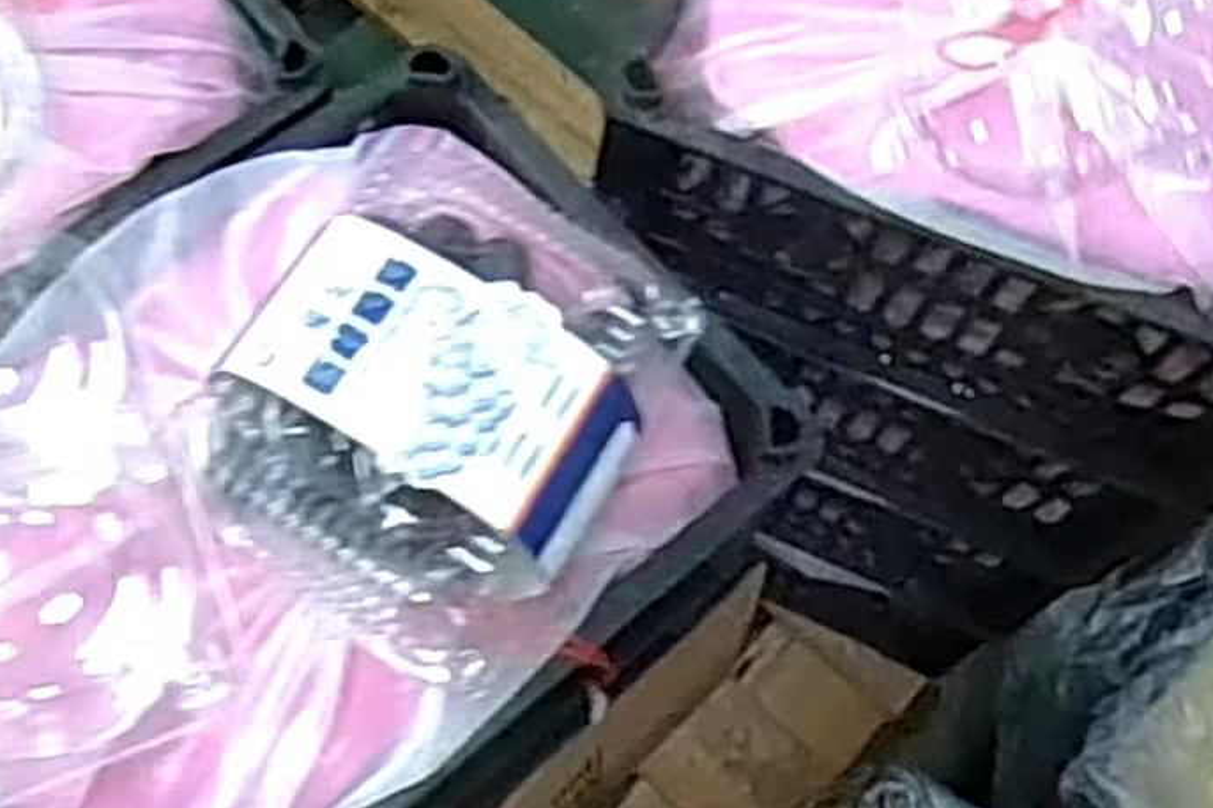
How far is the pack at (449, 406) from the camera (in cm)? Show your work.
Edge pixels: (244, 329), (599, 509)
Actual span ≈ 13.8 cm
Apparent span = sqrt((599 - 244)^2 + (509 - 329)^2) = 398 px
Focal length ≈ 1390 px
Distance = focal length * actual span / apparent span = 1390 * 13.8 / 398 = 48.2 cm
